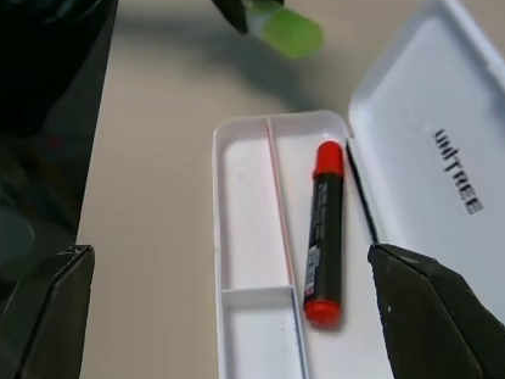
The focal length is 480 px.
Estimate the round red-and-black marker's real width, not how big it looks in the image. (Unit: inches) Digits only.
0.6

